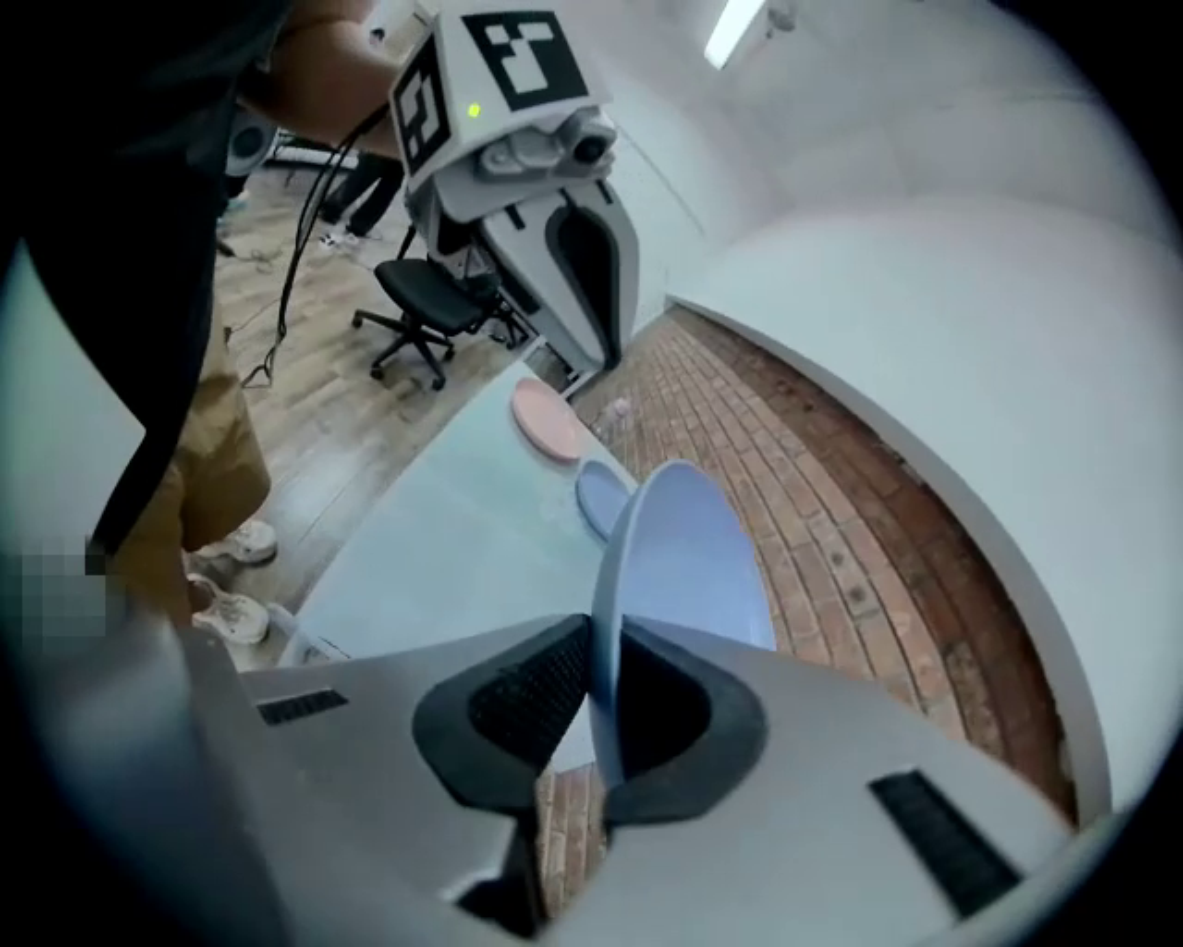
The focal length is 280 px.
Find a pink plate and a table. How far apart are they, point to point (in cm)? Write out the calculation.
Pink plate: pixel (540, 424), depth ≈ 67.7 cm
Table: pixel (446, 539), depth ≈ 36.1 cm
Offset across the image ≈ 23.2 cm
Depth offset = 67.7 - 36.1 = 31.6 cm
Distance = sqrt(offset across the image^2 + depth offset^2) = sqrt(23.2^2 + 31.6^2) = 39.2 cm
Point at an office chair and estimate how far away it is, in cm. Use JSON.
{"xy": [435, 306], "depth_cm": 105.3}
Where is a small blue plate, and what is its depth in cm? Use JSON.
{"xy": [601, 498], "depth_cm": 76.3}
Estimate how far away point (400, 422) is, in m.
1.181
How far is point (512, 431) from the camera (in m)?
0.598
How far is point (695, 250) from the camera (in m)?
2.369
